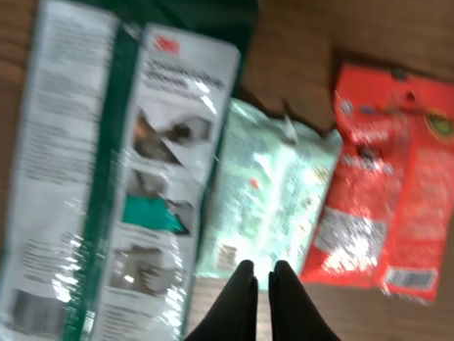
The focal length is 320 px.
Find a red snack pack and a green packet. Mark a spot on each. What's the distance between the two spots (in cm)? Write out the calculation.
Red snack pack: at (407, 119), depth ≈ 21.4 cm
Green packet: at (139, 48), depth ≈ 20.4 cm
Gap in the image plane ≈ 18.3 cm
Depth gap = 21.4 − 20.4 = 1.0 cm
Straight-line distance = √(gap in the image plane² + depth gap²) = √(18.3² + 1.0²) = 18.3 cm
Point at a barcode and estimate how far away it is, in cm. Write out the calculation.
Pixel: (37, 316)
Opposite edges: (11, 310), (63, 321)
Apparent span = √((63 − 11)² + (321 − 310)²) = 53 px
Real span ≈ 3.6 cm
Distance = focal length × real span / apparent span = 320 × 3.6 / 53 = 21.7 cm
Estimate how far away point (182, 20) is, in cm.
20.9
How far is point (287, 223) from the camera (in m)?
0.220
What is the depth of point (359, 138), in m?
0.215
